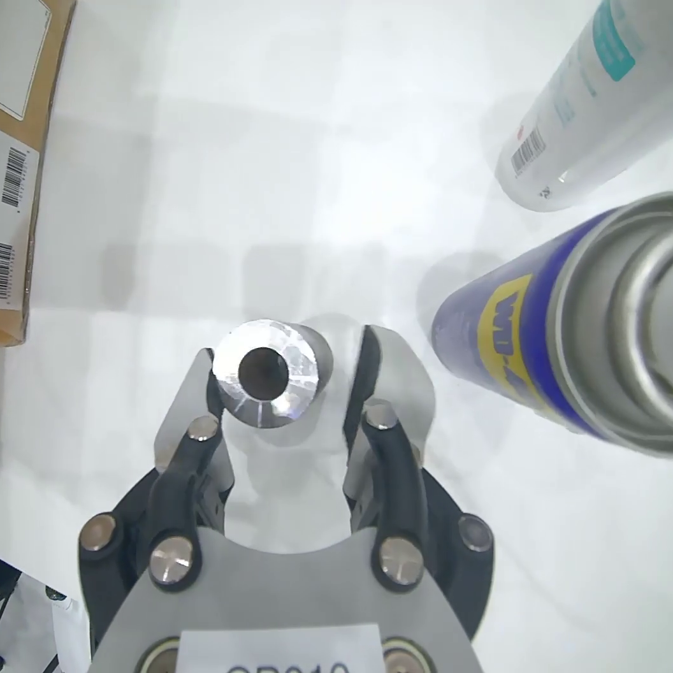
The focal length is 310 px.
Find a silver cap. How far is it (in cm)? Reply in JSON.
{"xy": [271, 382], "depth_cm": 9.7}
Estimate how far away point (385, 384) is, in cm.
9.6
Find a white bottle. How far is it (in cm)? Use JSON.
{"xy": [578, 121], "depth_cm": 8.2}
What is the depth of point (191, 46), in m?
0.16
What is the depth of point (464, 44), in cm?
13.4
